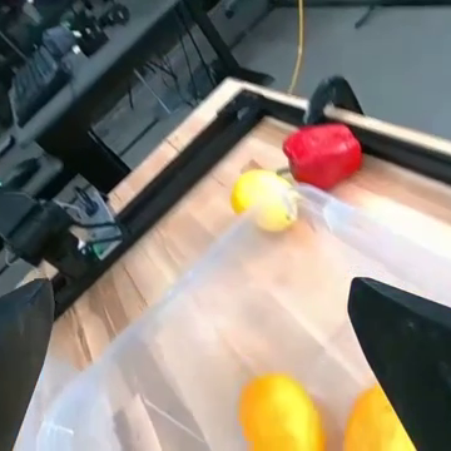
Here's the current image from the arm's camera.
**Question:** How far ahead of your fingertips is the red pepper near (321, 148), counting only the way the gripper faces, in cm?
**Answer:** 33.0 cm

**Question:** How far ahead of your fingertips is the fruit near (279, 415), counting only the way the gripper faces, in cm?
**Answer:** 10.7 cm

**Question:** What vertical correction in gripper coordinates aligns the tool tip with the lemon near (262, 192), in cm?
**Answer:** down 6.2 cm

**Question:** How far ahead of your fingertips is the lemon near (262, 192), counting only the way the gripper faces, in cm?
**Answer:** 32.0 cm

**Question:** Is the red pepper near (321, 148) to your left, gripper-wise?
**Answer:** no

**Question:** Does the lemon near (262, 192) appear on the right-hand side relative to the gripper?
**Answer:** yes

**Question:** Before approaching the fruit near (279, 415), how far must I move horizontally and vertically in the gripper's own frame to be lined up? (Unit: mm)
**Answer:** right 59 mm; down 151 mm

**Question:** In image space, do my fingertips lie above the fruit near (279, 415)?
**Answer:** yes

